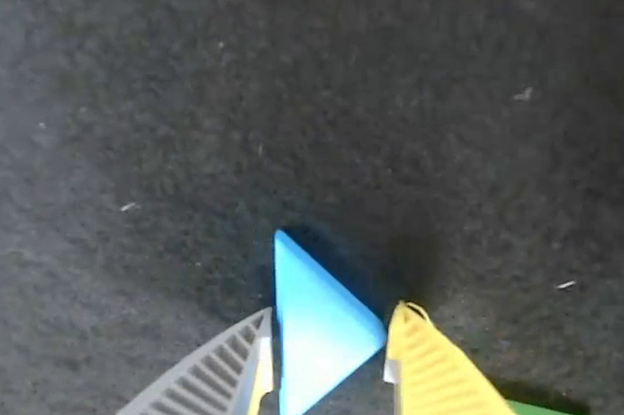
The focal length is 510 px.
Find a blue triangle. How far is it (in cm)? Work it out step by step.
Position in the image: (331, 333)
Edges: (280, 329), (384, 326)
Span in pixels = sqrt((384 - 280)^2 + (329 - 326)^2) = 104 px
True span ≈ 2.1 cm
Depth = focal length * true span / span in pixels = 510 * 2.1 / 104 = 10.3 cm
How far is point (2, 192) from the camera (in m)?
0.10
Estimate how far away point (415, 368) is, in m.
0.10
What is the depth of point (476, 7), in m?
0.09
